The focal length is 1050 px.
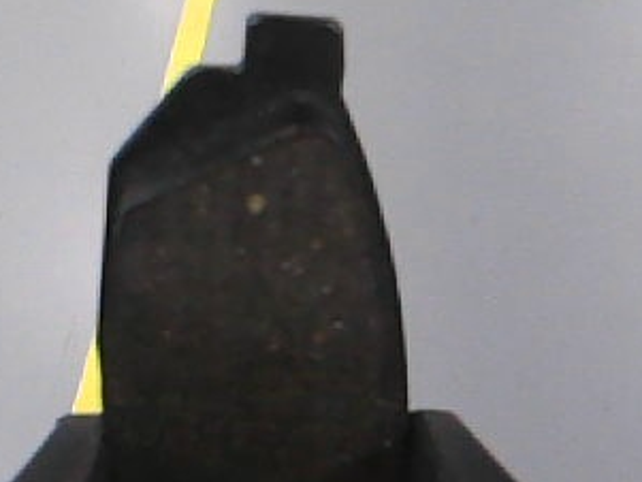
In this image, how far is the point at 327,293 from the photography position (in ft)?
0.387

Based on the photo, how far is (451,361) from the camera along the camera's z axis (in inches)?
53.38

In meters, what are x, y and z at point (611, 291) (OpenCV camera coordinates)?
(0.386, 0.067, 1.437)

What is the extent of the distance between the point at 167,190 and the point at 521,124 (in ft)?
5.311

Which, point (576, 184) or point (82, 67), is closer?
point (576, 184)

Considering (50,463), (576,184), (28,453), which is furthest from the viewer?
(576,184)

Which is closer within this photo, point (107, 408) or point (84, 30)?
point (107, 408)

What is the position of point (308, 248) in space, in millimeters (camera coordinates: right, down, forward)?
(-1, 1, 117)

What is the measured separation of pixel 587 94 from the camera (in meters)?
1.741

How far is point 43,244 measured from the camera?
1514 millimetres

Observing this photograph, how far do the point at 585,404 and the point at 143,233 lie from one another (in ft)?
4.113

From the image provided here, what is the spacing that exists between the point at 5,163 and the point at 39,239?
0.195 metres

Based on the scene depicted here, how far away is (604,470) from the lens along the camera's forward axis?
48.89 inches

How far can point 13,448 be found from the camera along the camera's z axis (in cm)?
126.6

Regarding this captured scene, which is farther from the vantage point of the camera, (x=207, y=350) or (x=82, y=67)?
(x=82, y=67)

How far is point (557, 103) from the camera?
1.728 m

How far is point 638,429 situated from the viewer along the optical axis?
1282 millimetres

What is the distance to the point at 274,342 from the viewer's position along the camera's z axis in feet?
0.388

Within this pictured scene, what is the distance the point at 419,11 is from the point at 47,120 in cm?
69.6

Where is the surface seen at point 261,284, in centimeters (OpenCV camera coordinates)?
(-0.7, 0.5, 11.8)

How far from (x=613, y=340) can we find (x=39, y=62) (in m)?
1.077

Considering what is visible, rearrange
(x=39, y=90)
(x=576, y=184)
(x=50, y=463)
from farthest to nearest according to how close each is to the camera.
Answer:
1. (x=39, y=90)
2. (x=576, y=184)
3. (x=50, y=463)

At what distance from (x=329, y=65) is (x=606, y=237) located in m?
1.441
